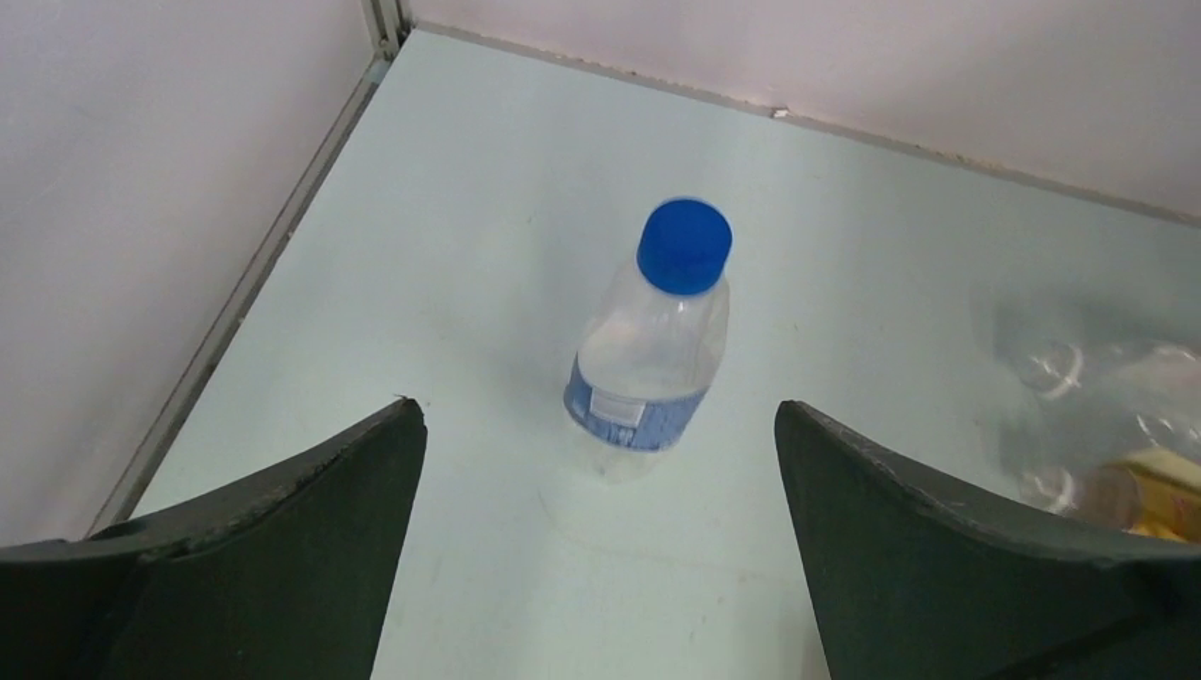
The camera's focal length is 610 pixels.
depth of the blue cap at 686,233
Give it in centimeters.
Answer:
~20.1 cm
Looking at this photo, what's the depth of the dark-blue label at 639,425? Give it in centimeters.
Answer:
~30.2 cm
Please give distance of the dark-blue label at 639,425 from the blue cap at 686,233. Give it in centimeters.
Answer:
~12.8 cm
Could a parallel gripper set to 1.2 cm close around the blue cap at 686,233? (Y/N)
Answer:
N
